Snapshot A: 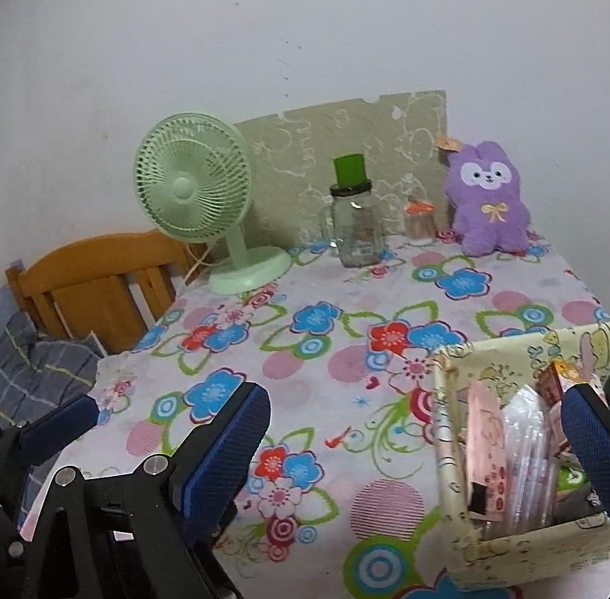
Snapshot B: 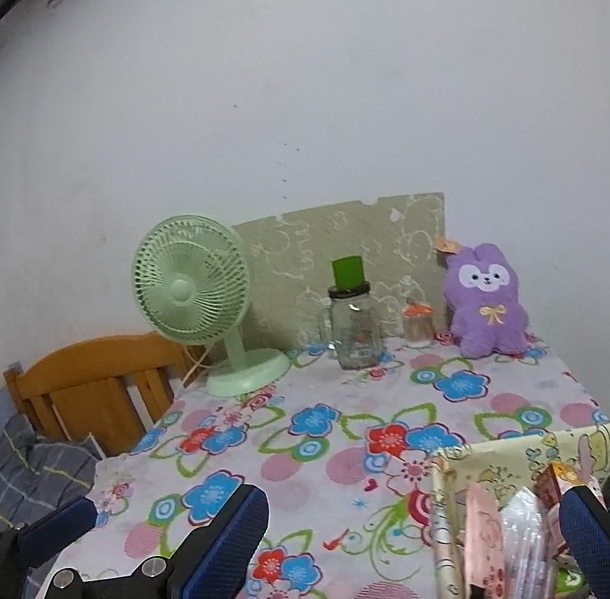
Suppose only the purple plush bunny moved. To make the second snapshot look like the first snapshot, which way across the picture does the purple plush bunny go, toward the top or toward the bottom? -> toward the top
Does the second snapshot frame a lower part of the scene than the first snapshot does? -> no
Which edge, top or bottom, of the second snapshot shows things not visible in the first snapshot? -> top
